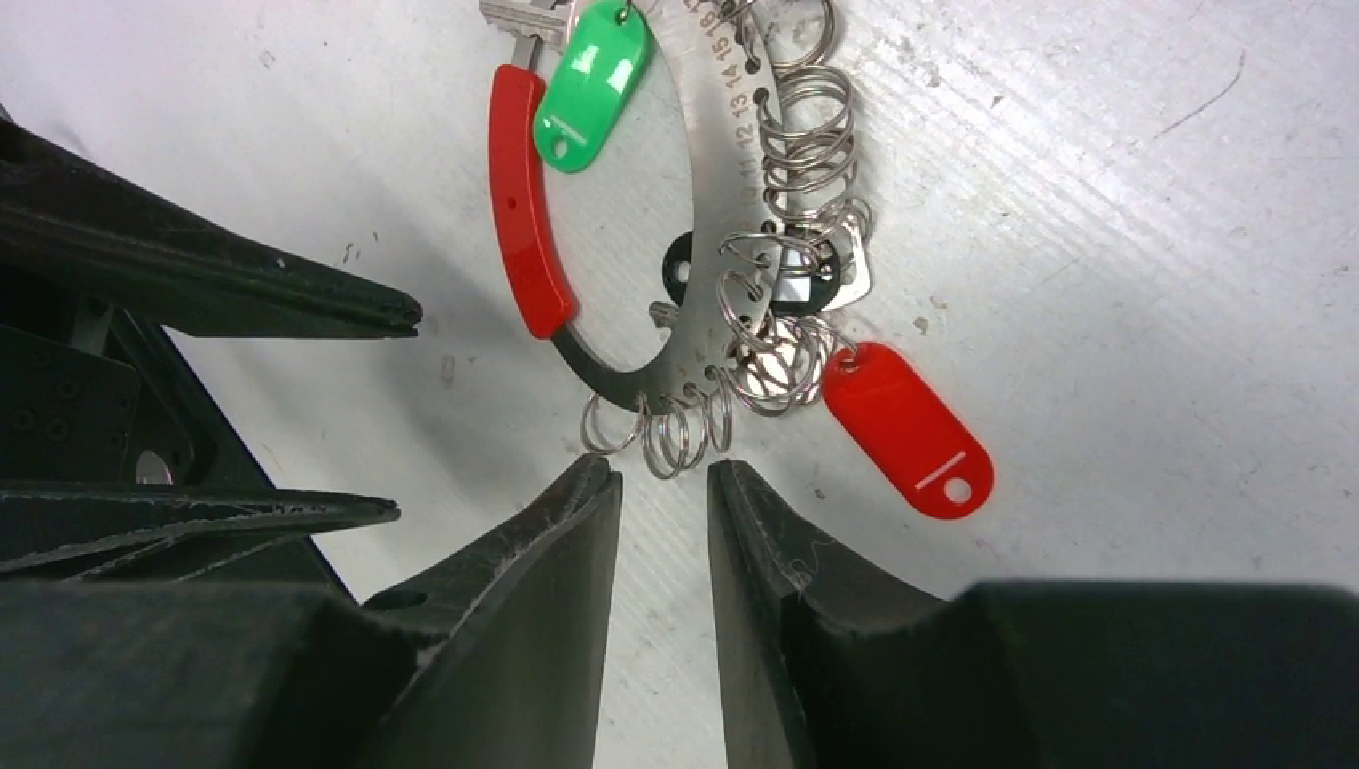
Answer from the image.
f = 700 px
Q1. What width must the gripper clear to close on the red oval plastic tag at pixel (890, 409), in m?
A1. 0.021 m or so.

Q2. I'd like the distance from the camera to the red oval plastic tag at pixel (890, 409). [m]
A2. 0.168 m or so.

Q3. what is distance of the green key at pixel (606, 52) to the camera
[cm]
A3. 18.8 cm from the camera.

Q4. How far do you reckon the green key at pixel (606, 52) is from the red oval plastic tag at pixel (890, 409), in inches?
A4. It comes to 4.8 in.

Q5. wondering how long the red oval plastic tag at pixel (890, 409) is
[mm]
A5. 49 mm.

